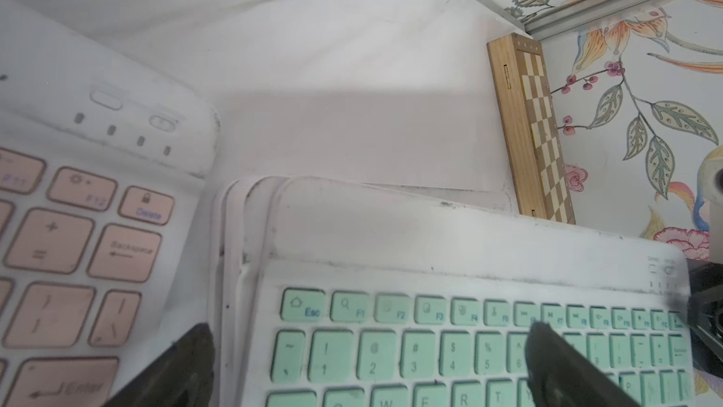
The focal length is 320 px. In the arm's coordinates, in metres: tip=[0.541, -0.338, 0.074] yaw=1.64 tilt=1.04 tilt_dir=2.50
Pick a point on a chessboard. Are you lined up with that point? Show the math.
Chessboard: at (541, 130)
Where the gripper would land if it went straight down: (349, 336)
Offset right in the picture ~ 0.318 m
Offset up in the picture ~ 0.150 m
Picture right, in the arm's axes = (cos(yaw), sin(yaw)) = (cos(1.64), sin(1.64)) = (-0.069, 0.998)
Picture up, in the arm's axes = (-sin(yaw), cos(yaw)) = (-0.998, -0.069)
Move = offset right * picture right + offset up * picture up = 0.318 * (-0.069, 0.998) + 0.150 * (-0.998, -0.069) = (-0.172, 0.307) m
Goal = tip + move = (0.541, -0.338) + (-0.172, 0.307) = (0.369, -0.031) m
Length of the move = sqrt((-0.172)**2 + 0.307**2) = 0.352 m
Lined up (within 0.02 m)? 0.352 >= 0.02, so no
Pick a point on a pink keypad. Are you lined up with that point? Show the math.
Pink keypad: at (44, 254)
Where the gripper would land if it went straight down: (349, 336)
Offset right in the picture ~ -0.072 m
Offset up in the picture ~ 0.024 m
Picture right, in the arm's axes = (cos(yaw), sin(yaw)) = (cos(1.64), sin(1.64)) = (-0.069, 0.998)
Picture up, in the arm's axes = (-sin(yaw), cos(yaw)) = (-0.998, -0.069)
Move = offset right * picture right + offset up * picture up = -0.072 * (-0.069, 0.998) + 0.024 * (-0.998, -0.069) = (-0.019, -0.074) m
Goal = tip + move = (0.541, -0.338) + (-0.019, -0.074) = (0.522, -0.412) m
Length of the move = sqrt((-0.019)**2 + (-0.074)**2) = 0.076 m
Lined up (within 0.02 m)? 0.076 >= 0.02, so no
